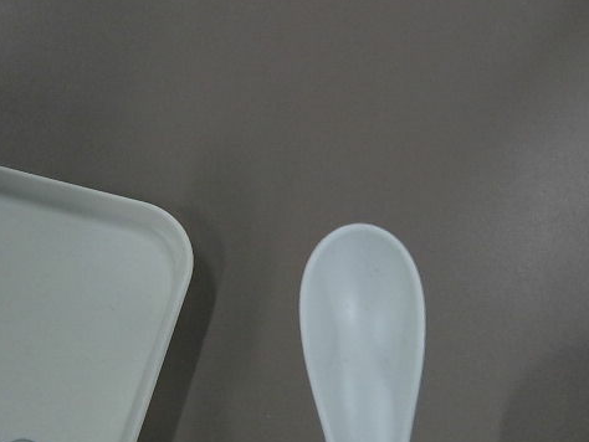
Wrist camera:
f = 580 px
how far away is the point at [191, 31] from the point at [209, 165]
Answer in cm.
9.3 centimetres
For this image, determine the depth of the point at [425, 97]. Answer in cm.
35.1 centimetres
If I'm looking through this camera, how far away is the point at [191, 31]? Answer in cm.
36.0 centimetres
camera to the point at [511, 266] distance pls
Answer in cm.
31.1 centimetres
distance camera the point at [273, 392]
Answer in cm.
28.0 centimetres
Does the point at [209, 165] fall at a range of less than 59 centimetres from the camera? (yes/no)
yes
